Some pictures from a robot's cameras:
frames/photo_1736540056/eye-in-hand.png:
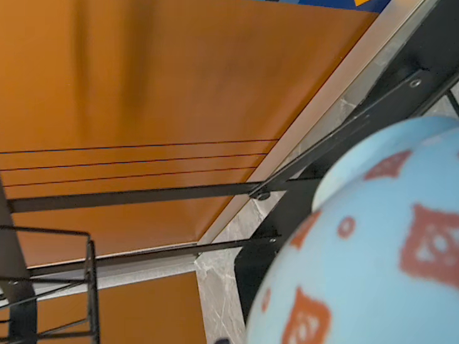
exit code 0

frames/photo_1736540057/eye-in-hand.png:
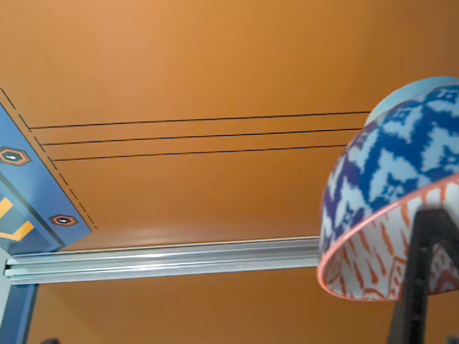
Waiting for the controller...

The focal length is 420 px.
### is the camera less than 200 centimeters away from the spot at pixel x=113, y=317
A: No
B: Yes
B

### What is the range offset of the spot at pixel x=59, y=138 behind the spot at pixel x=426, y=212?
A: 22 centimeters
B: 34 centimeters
B

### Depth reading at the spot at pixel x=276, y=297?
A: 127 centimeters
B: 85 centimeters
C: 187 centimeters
B

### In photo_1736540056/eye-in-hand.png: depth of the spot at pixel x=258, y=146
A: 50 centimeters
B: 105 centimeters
A

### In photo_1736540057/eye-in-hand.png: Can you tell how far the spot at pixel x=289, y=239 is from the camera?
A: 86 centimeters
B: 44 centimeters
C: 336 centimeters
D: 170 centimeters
A

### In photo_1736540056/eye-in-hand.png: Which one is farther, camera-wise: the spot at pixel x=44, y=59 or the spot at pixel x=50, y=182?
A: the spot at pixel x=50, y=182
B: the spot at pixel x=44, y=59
A

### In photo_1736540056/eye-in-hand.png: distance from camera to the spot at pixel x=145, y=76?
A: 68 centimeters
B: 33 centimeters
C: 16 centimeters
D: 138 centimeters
B

